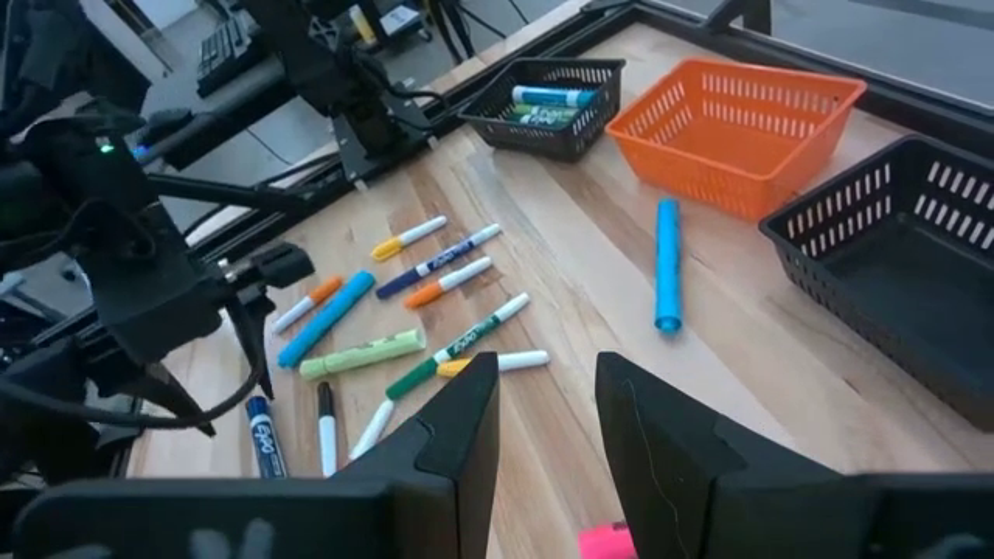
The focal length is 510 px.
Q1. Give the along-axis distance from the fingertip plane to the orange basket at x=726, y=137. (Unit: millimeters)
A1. Still 363 mm.

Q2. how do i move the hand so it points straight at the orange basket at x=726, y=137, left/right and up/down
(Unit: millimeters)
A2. Move the gripper 189 mm to the right and 20 mm up.

